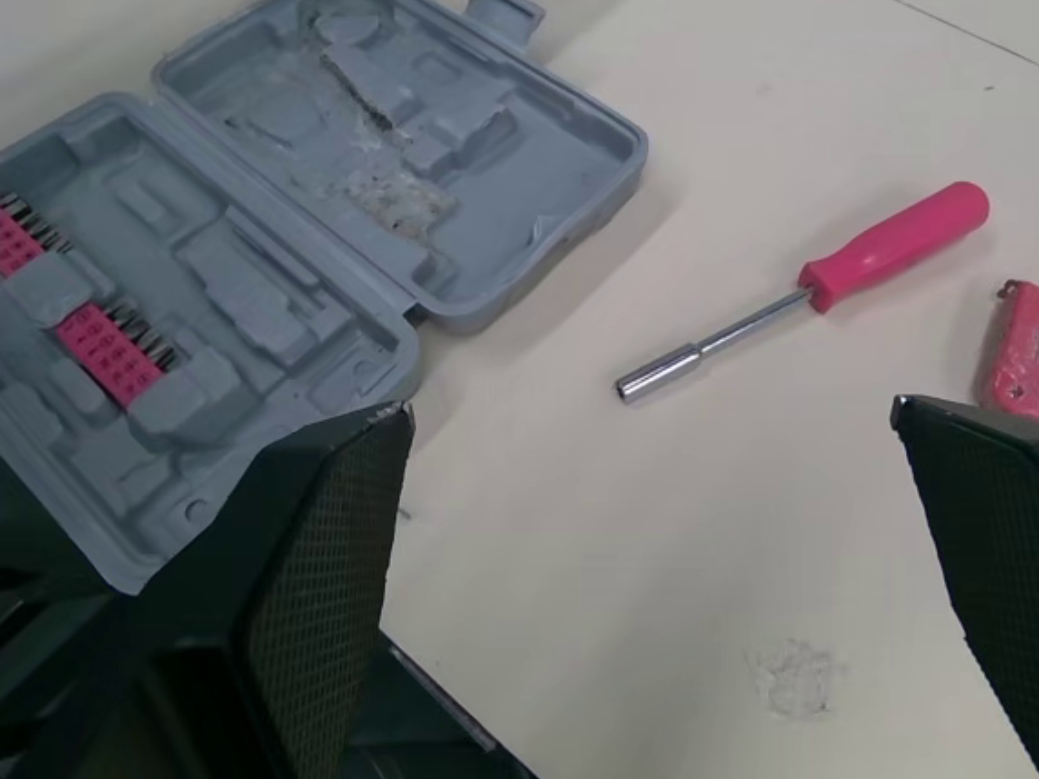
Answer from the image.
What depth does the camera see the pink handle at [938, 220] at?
303 mm

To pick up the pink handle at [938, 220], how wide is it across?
22 mm

